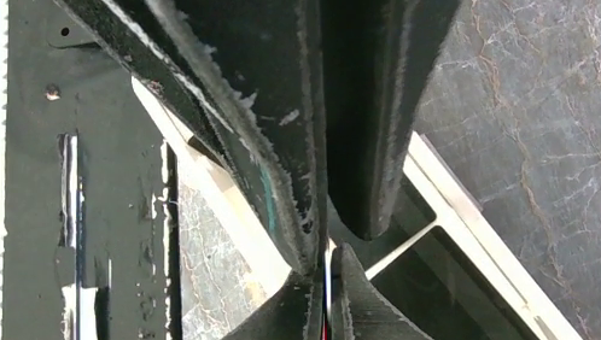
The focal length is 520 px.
Question: Estimate the distance from the camera to pixel (x=187, y=306). Measure in m.
Answer: 0.309 m

Question: How far away from the viewer does pixel (x=269, y=207) sit, in m?
Answer: 0.093 m

Question: How far into the scene is pixel (x=394, y=48), counting from the camera, in m?
Answer: 0.070 m

Question: How far into the scene is pixel (x=188, y=247), counting from the camera, in m?
Answer: 0.315 m

Question: Could you estimate how far pixel (x=560, y=182) is from the camera, in m?
Answer: 0.267 m

